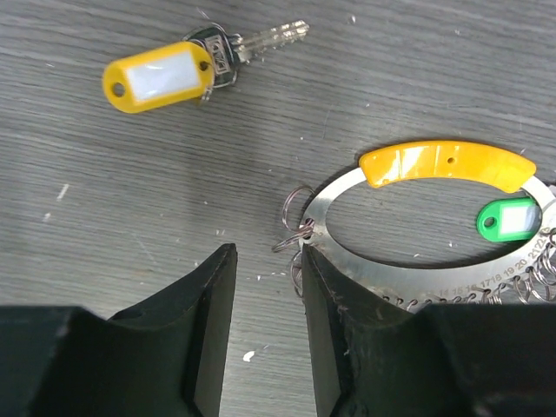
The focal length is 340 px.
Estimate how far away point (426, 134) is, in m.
0.158
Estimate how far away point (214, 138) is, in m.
0.157
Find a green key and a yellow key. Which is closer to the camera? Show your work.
Green key: at (512, 217), depth ≈ 17.2 cm
Yellow key: at (161, 78), depth ≈ 14.2 cm
Depths: 14.2 < 17.2
Closer: yellow key
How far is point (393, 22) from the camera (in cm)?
14.0
